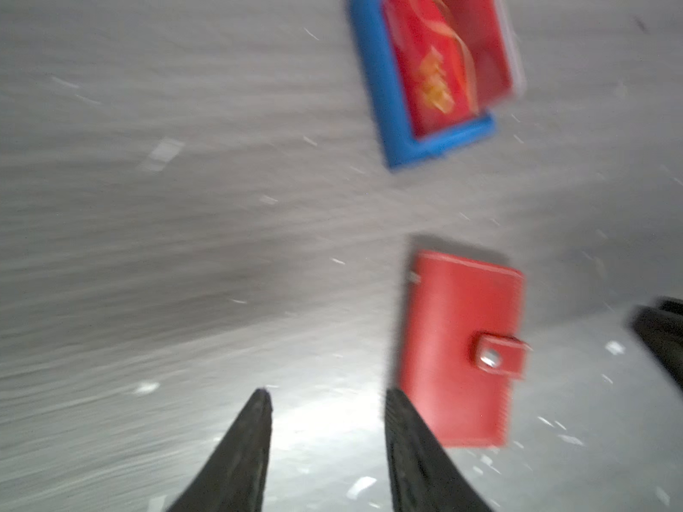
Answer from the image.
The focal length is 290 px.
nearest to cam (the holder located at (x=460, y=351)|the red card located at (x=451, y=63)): the red card
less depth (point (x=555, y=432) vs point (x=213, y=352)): point (x=213, y=352)
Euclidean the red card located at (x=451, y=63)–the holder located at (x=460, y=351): 15.1cm
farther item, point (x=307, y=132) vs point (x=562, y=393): point (x=562, y=393)
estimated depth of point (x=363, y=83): 18.1cm
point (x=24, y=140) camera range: 13.0cm
